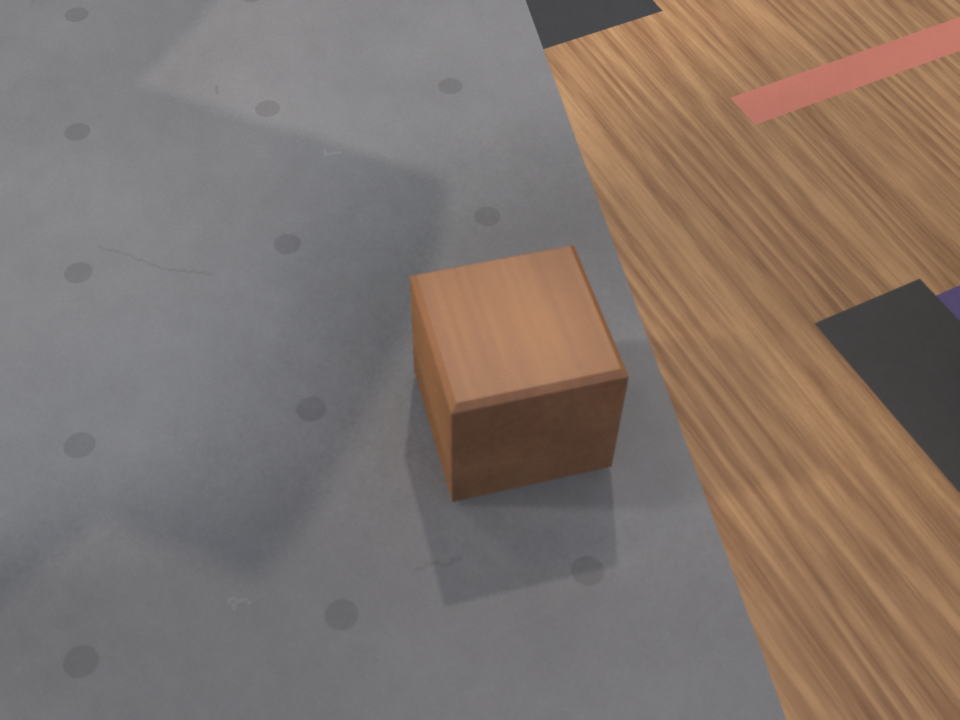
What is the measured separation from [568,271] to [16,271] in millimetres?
135

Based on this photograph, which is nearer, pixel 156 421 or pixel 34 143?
pixel 156 421

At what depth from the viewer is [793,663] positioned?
0.23m

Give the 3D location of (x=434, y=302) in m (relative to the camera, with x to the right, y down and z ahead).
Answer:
(-0.009, -0.011, 0.239)

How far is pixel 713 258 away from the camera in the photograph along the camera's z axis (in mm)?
294

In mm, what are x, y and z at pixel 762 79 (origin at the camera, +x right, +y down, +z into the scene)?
(78, -77, 334)

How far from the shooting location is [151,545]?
24.5cm

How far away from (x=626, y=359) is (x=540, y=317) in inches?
1.74

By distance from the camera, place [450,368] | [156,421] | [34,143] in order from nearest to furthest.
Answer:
[450,368] → [156,421] → [34,143]

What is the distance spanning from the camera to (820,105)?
32.8cm

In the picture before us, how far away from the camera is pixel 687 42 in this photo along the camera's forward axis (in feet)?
1.13

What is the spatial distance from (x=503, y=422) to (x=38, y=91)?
177 mm

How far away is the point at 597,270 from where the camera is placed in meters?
0.29

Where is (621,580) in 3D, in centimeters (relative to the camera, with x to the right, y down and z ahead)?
(2.8, 4.4, 24.2)

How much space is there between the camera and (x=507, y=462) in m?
0.24

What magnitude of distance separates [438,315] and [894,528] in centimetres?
10.4

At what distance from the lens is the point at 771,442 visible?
26.2 cm

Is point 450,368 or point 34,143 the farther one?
point 34,143

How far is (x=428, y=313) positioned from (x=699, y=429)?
0.223 feet

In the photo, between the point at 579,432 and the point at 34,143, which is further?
the point at 34,143

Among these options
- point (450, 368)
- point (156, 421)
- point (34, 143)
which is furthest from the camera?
point (34, 143)

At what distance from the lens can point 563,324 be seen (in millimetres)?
236

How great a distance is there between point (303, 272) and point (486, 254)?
4.4 cm
